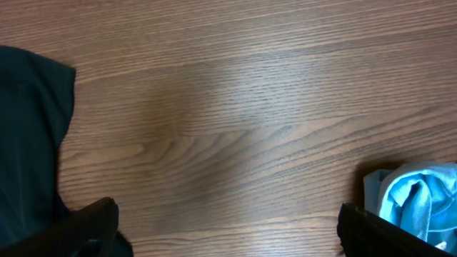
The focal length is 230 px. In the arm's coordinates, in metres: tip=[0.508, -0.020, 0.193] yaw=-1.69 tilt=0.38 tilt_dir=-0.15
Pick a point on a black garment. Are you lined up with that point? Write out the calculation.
Black garment: pixel (37, 79)
Going straight down, the gripper lands at: (225, 144)
Error right in the picture ~ -0.224 m
Error up in the picture ~ 0.076 m
Picture right, in the arm's axes = (cos(yaw), sin(yaw)) = (cos(-1.69), sin(-1.69)) = (-0.119, -0.993)
Picture up, in the arm's axes = (-sin(yaw), cos(yaw)) = (0.993, -0.119)
Move = error right * picture right + error up * picture up = -0.224 * (-0.119, -0.993) + 0.076 * (0.993, -0.119) = (0.102, 0.213) m
Goal = tip + move = (0.508, -0.020) + (0.102, 0.213) = (0.610, 0.193) m
Distance to move = sqrt(0.102**2 + 0.213**2) = 0.236 m
Lined up (within 0.02 m)? 0.236 >= 0.02, so no
